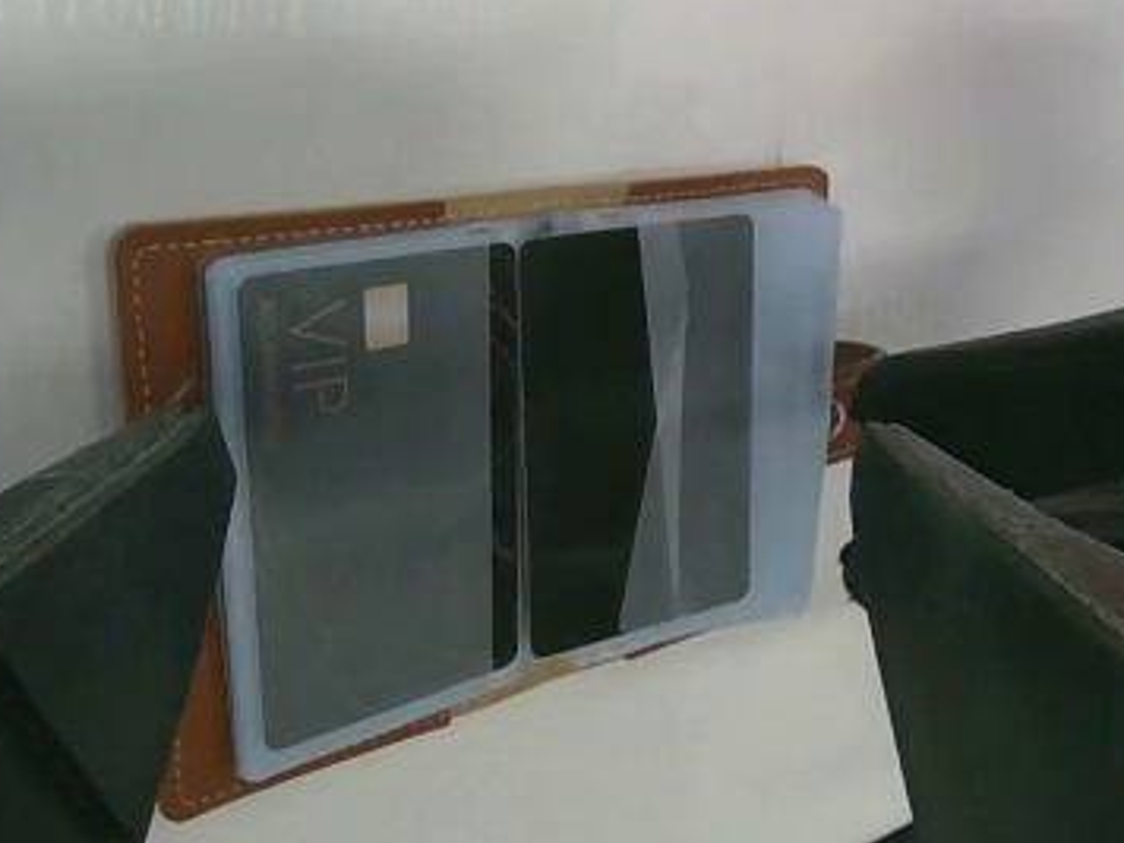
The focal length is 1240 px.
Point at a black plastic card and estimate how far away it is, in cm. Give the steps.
Position in the image: (623, 434)
Opposite edges: (635, 230), (642, 628)
Size in pixels = sqrt((642 - 635)**2 + (628 - 230)**2) = 398 px
Actual size ~ 8.6 cm
Distance from the camera = focal length * actual size / size in pixels = 1240 * 8.6 / 398 = 26.8 cm
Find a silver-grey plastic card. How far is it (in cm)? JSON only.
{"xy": [377, 481], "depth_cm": 22.1}
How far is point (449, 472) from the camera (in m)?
0.229
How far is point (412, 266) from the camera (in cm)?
21.7
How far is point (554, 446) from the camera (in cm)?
24.1
